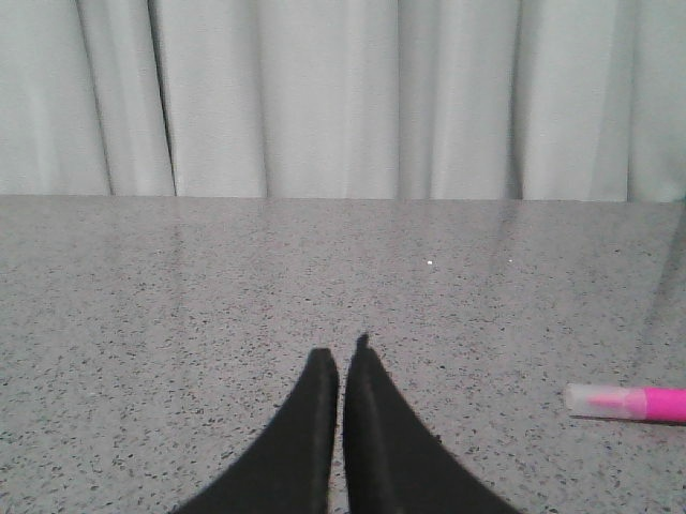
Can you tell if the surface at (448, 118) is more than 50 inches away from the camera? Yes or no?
No.
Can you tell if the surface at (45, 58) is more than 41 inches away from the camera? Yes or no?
No.
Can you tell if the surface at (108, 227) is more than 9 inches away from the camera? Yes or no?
Yes.
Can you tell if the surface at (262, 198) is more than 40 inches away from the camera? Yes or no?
No.
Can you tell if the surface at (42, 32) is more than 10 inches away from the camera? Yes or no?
Yes.
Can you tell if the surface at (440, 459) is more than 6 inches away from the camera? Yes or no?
No.
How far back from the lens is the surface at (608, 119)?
24.4 inches.
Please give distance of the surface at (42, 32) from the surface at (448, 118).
17.4 inches.
